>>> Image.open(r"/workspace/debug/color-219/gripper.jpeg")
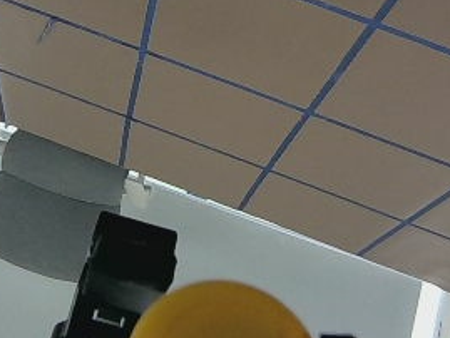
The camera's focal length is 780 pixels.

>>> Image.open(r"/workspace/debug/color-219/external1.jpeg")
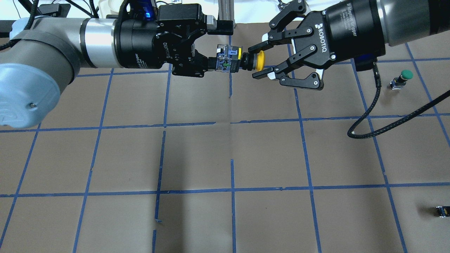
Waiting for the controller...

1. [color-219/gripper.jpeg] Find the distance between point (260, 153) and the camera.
1.23 m
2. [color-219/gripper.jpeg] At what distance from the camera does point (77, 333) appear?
0.25 m
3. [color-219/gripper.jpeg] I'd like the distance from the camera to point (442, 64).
0.87 m
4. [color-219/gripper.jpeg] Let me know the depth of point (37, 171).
2.35 m
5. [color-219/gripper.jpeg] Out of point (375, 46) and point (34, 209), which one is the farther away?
point (34, 209)
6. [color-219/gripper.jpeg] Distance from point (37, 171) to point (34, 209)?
0.12 m
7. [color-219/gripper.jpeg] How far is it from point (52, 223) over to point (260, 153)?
1.27 m
